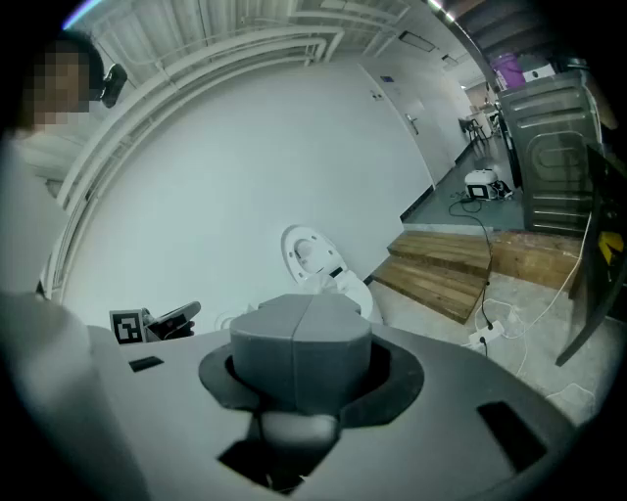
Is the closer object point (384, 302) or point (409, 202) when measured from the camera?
point (384, 302)

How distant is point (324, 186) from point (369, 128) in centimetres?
94.7

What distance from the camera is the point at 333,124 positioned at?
1.236 metres

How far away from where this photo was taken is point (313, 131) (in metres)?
1.197

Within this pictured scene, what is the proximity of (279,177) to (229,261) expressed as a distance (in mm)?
841

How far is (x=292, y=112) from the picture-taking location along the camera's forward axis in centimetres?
111.4

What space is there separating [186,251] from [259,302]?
0.792 meters

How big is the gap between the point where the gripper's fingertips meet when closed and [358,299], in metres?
1.136

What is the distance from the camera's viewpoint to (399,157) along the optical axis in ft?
4.942

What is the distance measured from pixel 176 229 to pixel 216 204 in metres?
0.422

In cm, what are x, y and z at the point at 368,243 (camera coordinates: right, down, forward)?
(60.0, -3.9, 152.4)

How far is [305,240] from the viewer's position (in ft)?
4.057

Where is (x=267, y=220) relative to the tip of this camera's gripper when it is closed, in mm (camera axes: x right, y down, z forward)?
(-373, -275, 1109)

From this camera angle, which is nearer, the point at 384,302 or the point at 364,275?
the point at 384,302

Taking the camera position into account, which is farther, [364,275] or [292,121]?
[364,275]

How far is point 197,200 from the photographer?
1.029 meters

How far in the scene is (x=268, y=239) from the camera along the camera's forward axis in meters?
1.237

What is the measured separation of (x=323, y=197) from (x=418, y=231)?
1126 mm

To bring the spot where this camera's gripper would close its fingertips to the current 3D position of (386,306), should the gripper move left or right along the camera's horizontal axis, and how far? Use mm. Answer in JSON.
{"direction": "right", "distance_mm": 681}

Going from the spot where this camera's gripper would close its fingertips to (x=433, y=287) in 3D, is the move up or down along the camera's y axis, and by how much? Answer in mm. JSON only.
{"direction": "down", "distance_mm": 267}

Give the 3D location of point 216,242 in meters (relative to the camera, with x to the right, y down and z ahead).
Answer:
(-0.814, -0.039, 1.119)

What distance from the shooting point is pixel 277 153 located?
1150 millimetres

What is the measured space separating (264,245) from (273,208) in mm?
321

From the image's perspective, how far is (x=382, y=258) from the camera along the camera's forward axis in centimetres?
160.9

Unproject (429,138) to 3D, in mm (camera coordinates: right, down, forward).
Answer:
(1829, -1700, 1641)
